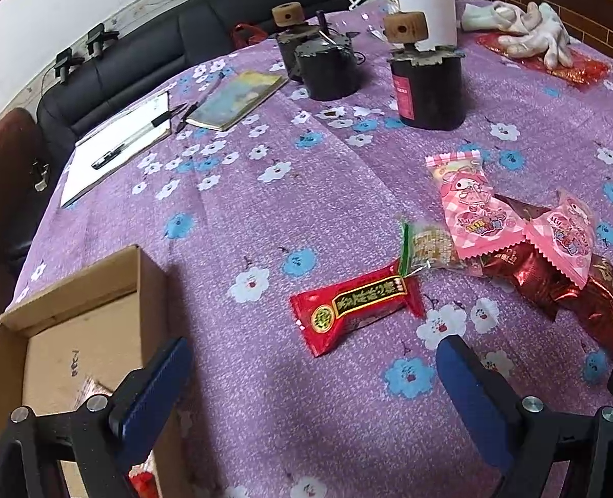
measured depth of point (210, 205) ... 239 millimeters
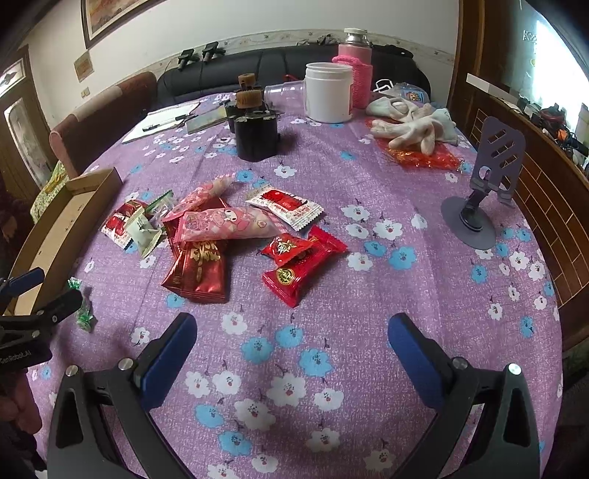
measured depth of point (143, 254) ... 204 millimeters
